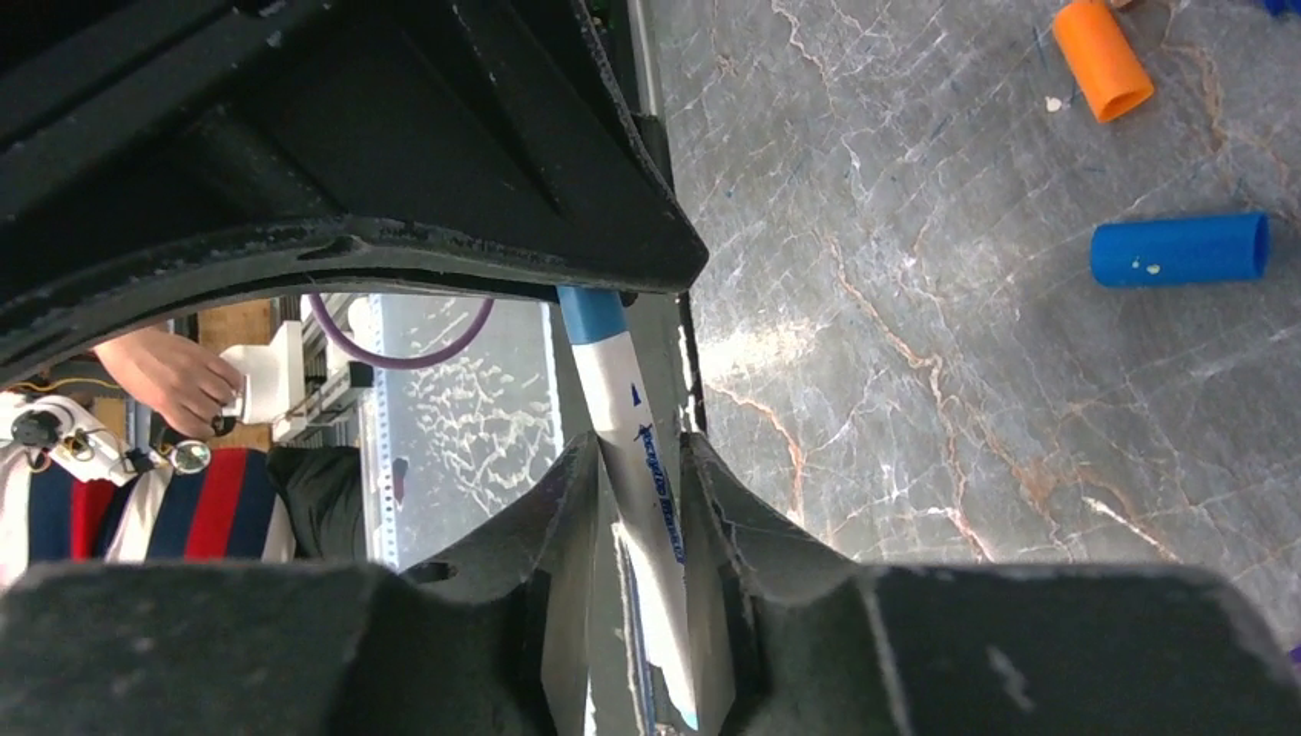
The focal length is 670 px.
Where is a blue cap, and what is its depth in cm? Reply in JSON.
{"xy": [1198, 249], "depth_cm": 14.7}
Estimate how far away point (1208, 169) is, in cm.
15.6
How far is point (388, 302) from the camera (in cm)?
66.5
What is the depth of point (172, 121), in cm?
7.0
